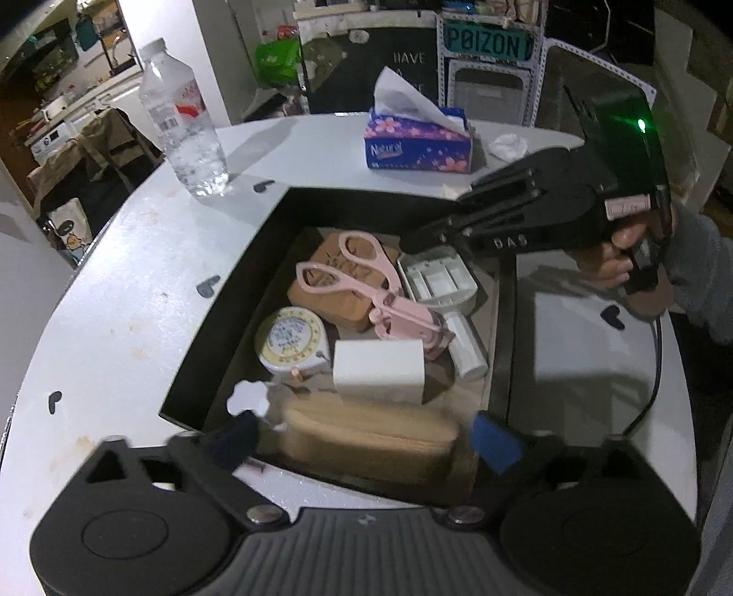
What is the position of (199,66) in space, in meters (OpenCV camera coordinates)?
(-0.770, -1.239, 1.072)

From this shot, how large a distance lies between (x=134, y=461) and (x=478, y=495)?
88 millimetres

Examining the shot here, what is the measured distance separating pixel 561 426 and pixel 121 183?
120.2 centimetres

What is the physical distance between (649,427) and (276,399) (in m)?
0.266

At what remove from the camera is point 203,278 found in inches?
11.85

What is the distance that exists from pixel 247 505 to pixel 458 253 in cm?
23.7

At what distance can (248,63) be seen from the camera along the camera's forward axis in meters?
1.256

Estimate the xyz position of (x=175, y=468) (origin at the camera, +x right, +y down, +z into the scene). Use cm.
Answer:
(-5.3, 3.7, 7.9)

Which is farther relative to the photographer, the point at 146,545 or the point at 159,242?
the point at 159,242

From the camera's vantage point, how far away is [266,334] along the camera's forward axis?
23.5 cm

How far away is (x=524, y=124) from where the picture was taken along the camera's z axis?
3.711 ft

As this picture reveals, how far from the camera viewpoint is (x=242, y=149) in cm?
43.5

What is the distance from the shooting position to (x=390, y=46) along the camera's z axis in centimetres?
101.9

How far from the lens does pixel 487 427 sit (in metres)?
0.123

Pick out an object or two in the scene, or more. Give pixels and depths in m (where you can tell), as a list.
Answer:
- crumpled tissue (509,147): 0.340 m
- round tape measure (293,339): 0.231 m
- oval wooden block (367,436)
- water bottle (183,124)
- purple tissue box (417,142): 0.319 m
- black box (275,216): 0.236 m

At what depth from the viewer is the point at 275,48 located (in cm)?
126.5

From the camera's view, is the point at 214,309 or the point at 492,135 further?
the point at 492,135

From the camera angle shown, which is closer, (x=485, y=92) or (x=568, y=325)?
(x=568, y=325)
